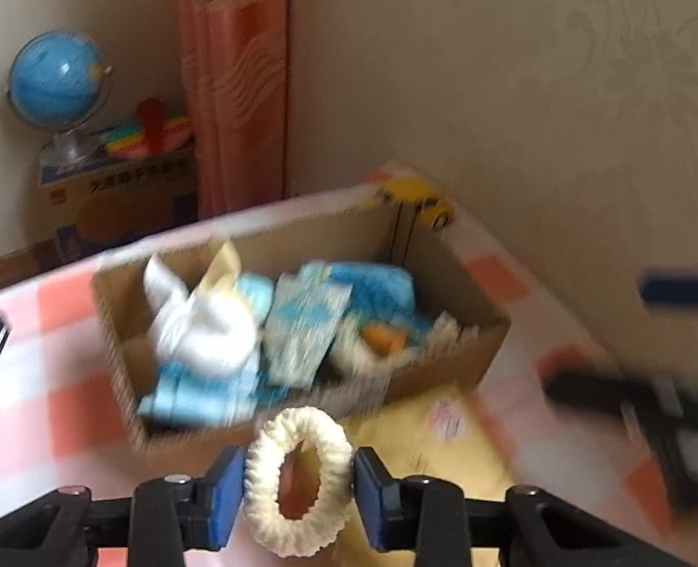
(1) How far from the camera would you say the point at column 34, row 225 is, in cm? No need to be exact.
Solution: 106 cm
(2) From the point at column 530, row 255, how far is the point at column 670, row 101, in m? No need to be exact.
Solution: 0.21 m
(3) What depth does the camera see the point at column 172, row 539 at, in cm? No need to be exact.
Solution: 7 cm
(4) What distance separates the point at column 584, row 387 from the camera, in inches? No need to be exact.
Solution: 5 in
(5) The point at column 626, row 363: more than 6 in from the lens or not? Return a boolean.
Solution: True
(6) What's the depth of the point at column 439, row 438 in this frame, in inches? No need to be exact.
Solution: 9 in
